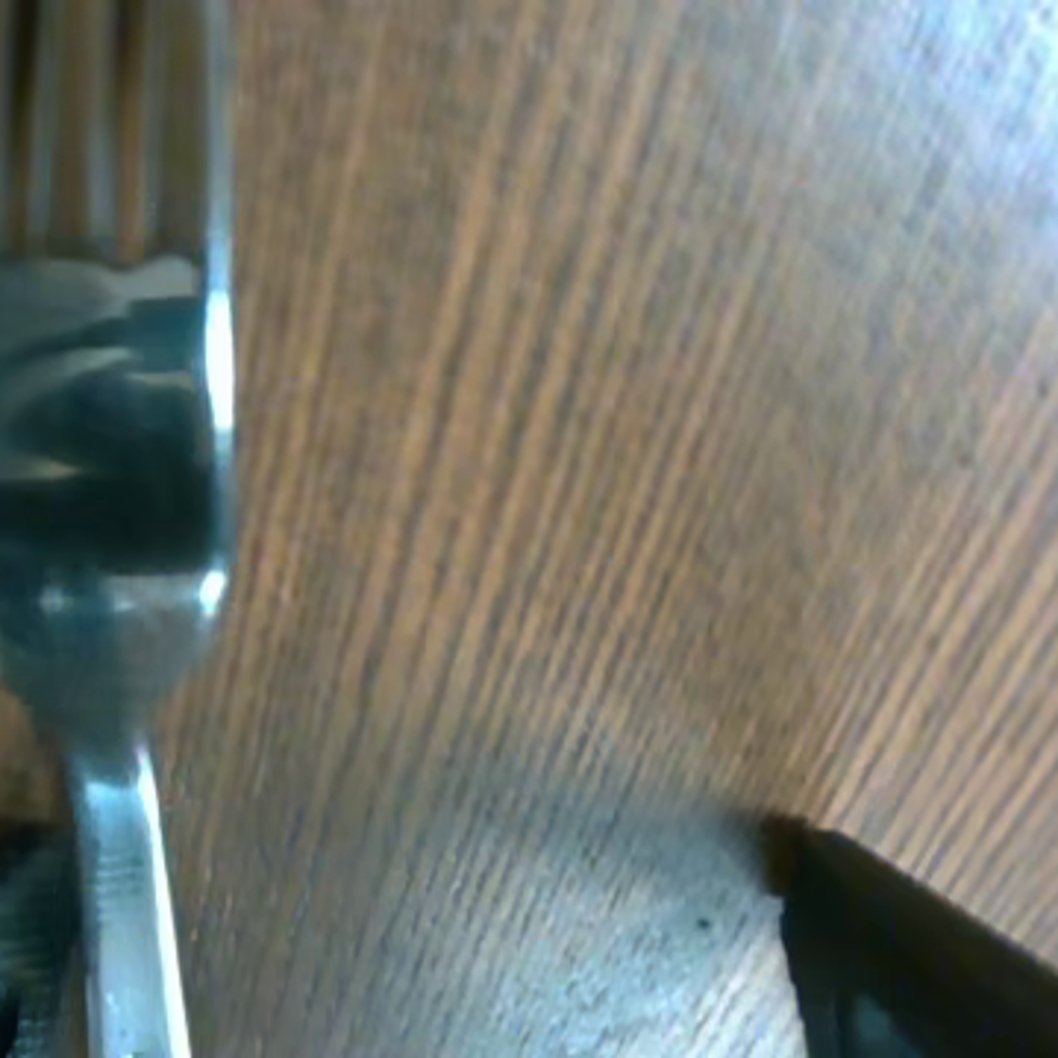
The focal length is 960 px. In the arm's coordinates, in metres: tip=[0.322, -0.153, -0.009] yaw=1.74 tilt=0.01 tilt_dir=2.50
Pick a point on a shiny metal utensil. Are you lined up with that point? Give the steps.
Shiny metal utensil: at (19, 204)
Spot straight below the gripper: (415, 861)
Offset right in the picture ≈ -0.027 m
Offset up in the picture ≈ 0.064 m
Picture right, in the arm's axes = (cos(yaw), sin(yaw)) = (cos(1.74), sin(1.74)) = (-0.168, 0.986)
Picture up, in the arm's axes = (-sin(yaw), cos(yaw)) = (-0.986, -0.168)
Move = offset right * picture right + offset up * picture up = -0.027 * (-0.168, 0.986) + 0.064 * (-0.986, -0.168) = (-0.059, -0.037) m
New position = tip + move = (0.322, -0.153) + (-0.059, -0.037) = (0.263, -0.190) m
Length of the move = sqrt((-0.059)^2 + (-0.037)^2) = 0.070 m
Lined up (within 0.02 m)? 0.070 >= 0.02, so no
